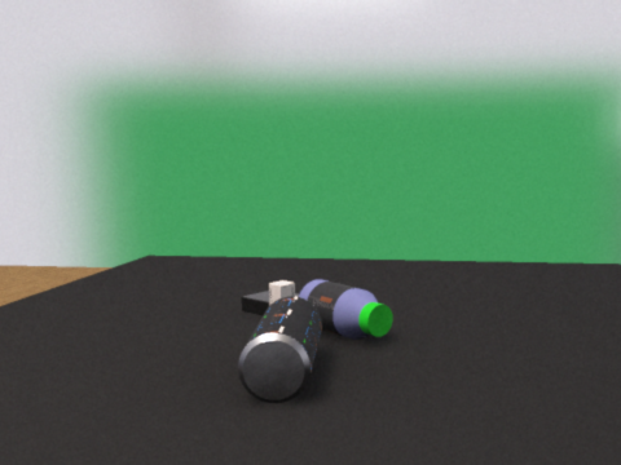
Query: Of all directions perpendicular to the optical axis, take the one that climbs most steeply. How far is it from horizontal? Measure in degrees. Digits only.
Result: 82
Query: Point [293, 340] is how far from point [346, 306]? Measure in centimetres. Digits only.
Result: 16
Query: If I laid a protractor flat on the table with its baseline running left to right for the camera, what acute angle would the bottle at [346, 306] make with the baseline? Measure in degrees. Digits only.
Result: 55
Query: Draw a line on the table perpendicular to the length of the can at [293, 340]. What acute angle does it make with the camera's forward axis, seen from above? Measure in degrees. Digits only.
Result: 85
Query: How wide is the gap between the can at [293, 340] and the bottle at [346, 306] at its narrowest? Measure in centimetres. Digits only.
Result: 3
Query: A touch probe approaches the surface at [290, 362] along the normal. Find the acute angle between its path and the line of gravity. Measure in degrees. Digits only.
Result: 90
